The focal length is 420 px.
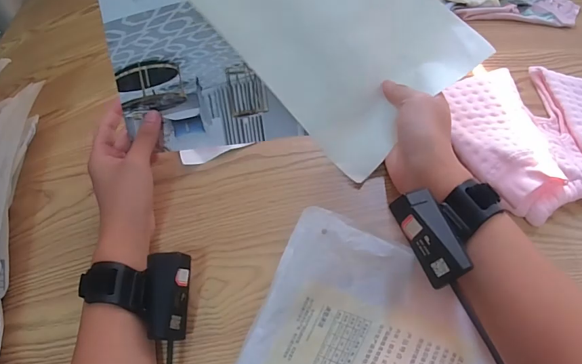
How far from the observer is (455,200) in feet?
0.98

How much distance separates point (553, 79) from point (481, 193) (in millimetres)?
244

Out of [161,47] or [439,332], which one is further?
[161,47]

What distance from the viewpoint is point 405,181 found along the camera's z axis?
0.34m

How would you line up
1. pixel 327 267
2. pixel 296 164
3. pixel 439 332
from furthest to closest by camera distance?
1. pixel 296 164
2. pixel 327 267
3. pixel 439 332

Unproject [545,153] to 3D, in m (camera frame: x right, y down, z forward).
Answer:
(0.240, -0.037, 0.345)

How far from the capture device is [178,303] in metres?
0.31

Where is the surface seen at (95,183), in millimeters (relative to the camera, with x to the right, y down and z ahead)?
(-180, -5, 356)

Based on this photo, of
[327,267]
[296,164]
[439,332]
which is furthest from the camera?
[296,164]

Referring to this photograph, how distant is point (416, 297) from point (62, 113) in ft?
1.72

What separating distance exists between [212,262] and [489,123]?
0.988 ft

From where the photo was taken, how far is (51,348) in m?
0.34

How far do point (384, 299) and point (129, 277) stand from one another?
0.679 ft

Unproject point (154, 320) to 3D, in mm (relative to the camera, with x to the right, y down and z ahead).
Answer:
(-106, 103, 297)

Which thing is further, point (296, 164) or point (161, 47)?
point (296, 164)

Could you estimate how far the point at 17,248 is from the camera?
0.41 metres

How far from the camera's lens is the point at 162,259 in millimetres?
310

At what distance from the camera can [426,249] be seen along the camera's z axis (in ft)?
0.91

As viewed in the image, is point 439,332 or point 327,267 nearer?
point 439,332

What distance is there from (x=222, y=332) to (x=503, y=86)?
0.38 metres

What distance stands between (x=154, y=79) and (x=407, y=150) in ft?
0.77

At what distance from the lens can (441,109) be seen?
1.124 feet

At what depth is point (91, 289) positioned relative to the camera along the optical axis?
307 millimetres
